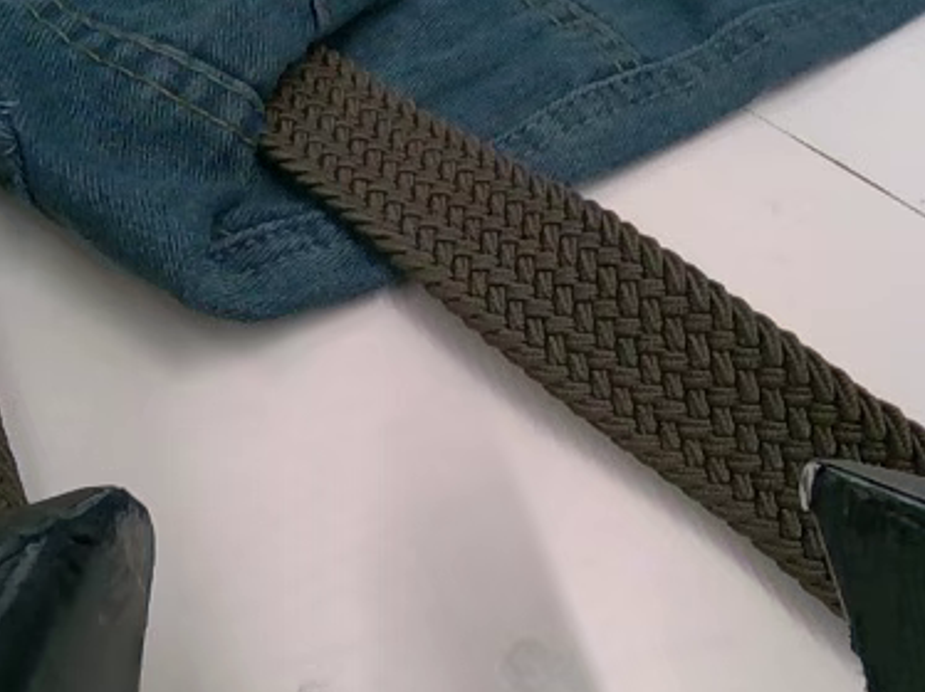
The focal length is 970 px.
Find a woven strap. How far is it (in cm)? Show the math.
Position in the image: (649, 352)
Opposite edges: (561, 400), (671, 253)
Size in pixels = sqrt((671 - 561)^2 + (400 - 253)^2) = 184 px
Actual size ≈ 3.4 cm
Distance from the camera = focal length * actual size / size in pixels = 970 * 3.4 / 184 = 17.9 cm
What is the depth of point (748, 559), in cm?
16.5
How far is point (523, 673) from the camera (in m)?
0.153
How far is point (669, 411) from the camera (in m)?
0.168
